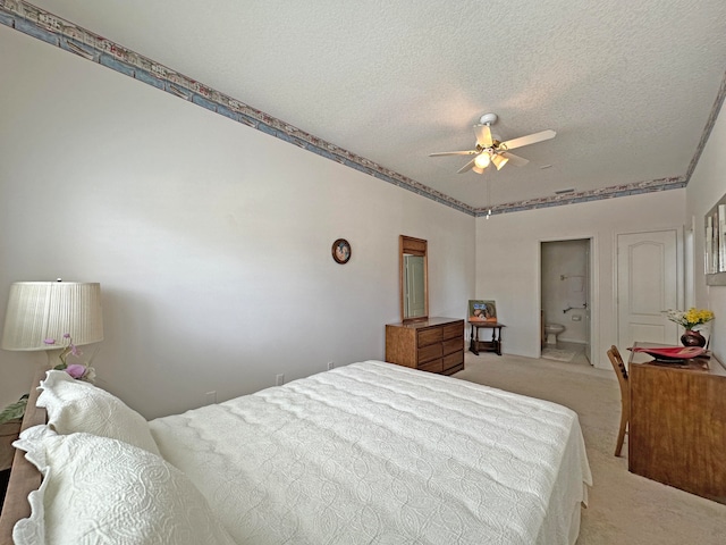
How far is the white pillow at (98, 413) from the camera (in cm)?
102.3
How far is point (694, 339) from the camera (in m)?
2.553
